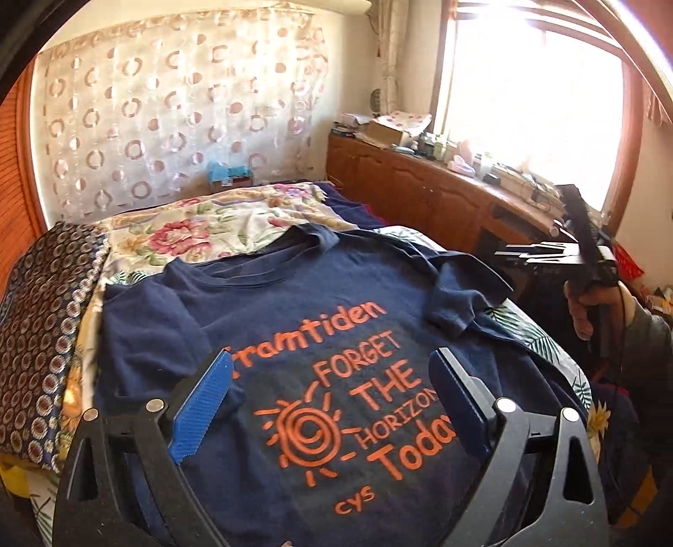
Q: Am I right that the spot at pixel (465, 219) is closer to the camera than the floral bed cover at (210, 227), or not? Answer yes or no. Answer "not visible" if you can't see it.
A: no
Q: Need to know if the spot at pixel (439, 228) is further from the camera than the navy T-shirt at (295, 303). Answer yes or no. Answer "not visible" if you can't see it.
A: yes
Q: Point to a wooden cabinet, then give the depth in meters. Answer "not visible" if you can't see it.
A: (421, 189), 1.39m
